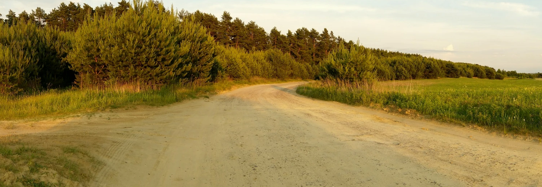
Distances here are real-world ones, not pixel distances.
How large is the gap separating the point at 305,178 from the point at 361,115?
8200 millimetres

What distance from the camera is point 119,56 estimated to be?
61.7 feet

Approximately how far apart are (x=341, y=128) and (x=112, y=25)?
1273cm

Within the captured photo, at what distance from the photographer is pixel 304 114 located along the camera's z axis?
14.3 metres

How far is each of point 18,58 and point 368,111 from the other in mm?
14841

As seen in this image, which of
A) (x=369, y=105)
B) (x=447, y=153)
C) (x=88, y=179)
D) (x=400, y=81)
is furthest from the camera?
(x=400, y=81)

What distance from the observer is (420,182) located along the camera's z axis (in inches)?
257

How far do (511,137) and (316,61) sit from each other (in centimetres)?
7160

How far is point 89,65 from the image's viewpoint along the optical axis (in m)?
19.6

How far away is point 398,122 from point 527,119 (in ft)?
8.87

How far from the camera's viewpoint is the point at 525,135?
1097 cm

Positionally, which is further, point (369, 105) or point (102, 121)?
point (369, 105)

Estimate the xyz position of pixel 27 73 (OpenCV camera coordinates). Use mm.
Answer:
(-11641, -882, 18556)

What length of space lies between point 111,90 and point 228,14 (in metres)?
50.2

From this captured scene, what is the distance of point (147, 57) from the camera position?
759 inches

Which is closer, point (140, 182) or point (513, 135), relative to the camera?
point (140, 182)

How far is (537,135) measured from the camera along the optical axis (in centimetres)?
1087

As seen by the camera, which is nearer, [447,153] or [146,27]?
[447,153]

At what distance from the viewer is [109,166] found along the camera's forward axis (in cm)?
654

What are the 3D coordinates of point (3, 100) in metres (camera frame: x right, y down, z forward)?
(-9.91, 0.32, 14.25)

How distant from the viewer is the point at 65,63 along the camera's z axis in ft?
76.3

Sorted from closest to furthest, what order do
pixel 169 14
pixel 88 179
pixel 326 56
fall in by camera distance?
pixel 88 179 → pixel 169 14 → pixel 326 56

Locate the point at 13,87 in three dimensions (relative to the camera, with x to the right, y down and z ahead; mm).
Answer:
(-11468, -183, 17180)
